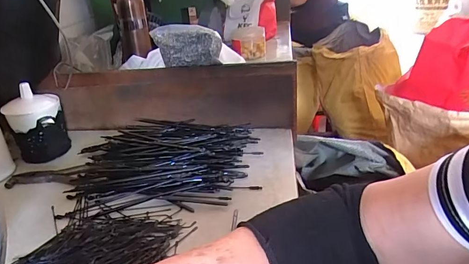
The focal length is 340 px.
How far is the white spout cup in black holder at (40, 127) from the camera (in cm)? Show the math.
Endpoints: (19, 83), (55, 159)
Physical size ~ 13.9 cm
Apparent size = sqrt((55 - 19)**2 + (159 - 83)**2) = 84 px
Depth = focal length * physical size / apparent size = 340 * 13.9 / 84 = 56.3 cm
